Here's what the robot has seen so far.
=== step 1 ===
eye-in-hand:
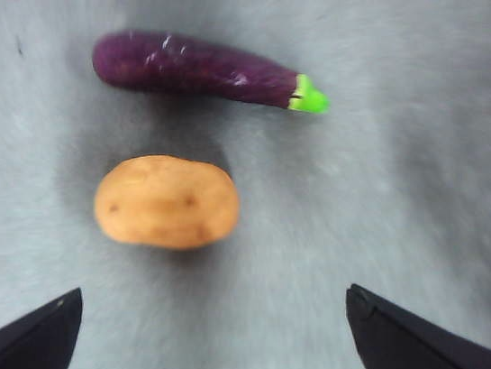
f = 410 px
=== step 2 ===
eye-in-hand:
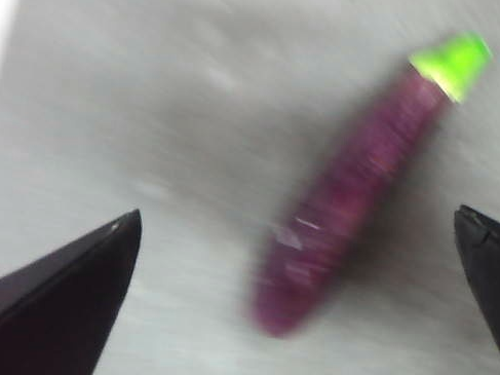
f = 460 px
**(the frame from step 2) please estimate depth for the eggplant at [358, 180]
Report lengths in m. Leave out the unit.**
0.226

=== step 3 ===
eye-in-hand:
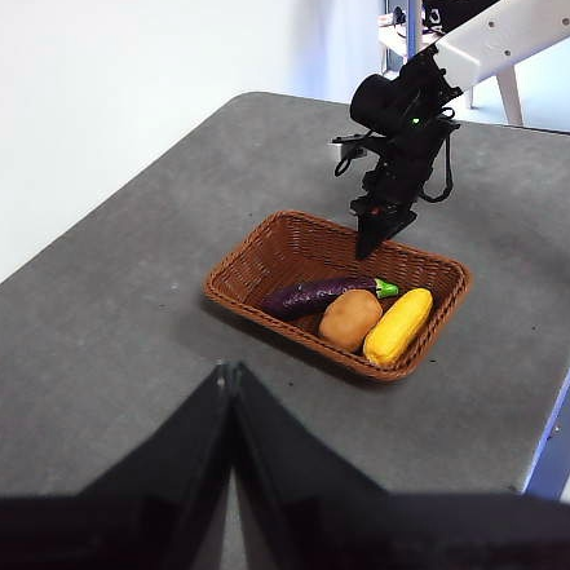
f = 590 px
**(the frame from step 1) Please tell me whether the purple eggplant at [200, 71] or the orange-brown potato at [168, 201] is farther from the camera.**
purple eggplant

